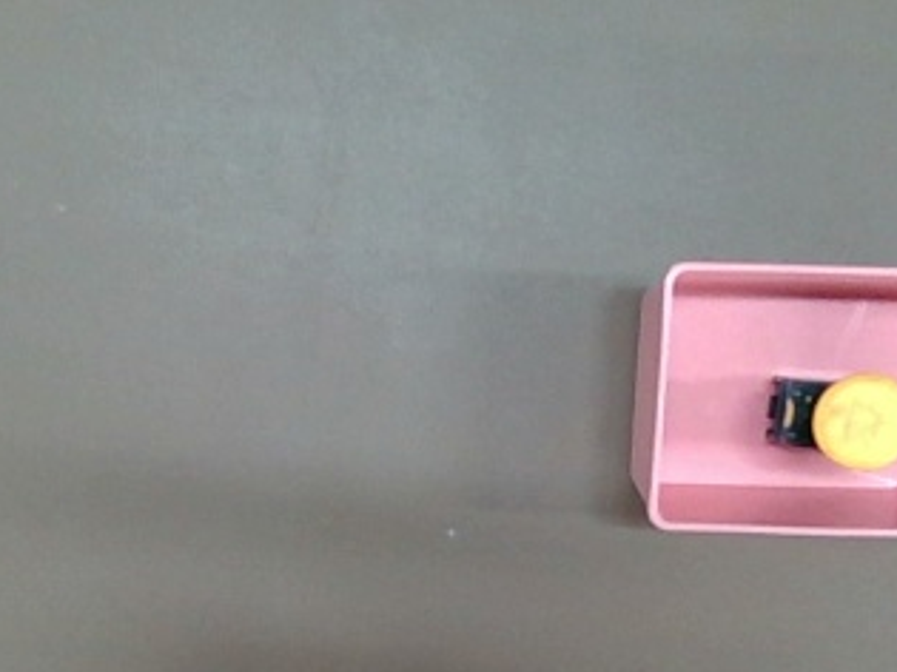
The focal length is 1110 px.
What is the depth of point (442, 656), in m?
0.54
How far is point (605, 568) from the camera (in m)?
0.53
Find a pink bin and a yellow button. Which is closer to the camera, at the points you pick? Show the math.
Pink bin: at (727, 326), depth ≈ 50.9 cm
Yellow button: at (867, 417), depth ≈ 43.3 cm
Depths: 43.3 < 50.9
Closer to the camera: yellow button
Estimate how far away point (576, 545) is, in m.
0.53
